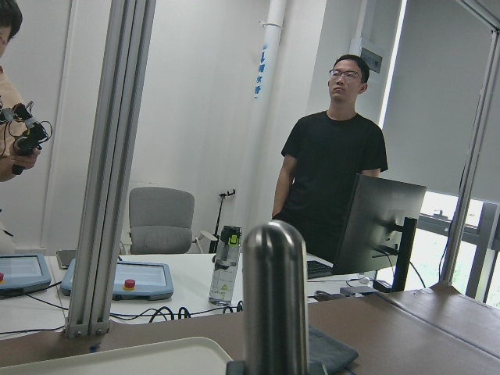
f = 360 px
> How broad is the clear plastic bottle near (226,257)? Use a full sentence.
The clear plastic bottle near (226,257) is approximately 0.067 meters in width.
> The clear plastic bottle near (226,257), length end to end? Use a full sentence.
The object referred to as the clear plastic bottle near (226,257) is roughly 0.240 meters long.
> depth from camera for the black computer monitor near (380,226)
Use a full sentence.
The black computer monitor near (380,226) is at a depth of 1.224 meters.
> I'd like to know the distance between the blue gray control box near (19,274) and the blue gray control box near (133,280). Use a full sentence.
Between the blue gray control box near (19,274) and the blue gray control box near (133,280), the distance is 0.300 meters.
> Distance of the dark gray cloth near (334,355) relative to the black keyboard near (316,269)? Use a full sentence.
The straight-line distance between the black keyboard near (316,269) and the dark gray cloth near (334,355) is 0.904 meters.
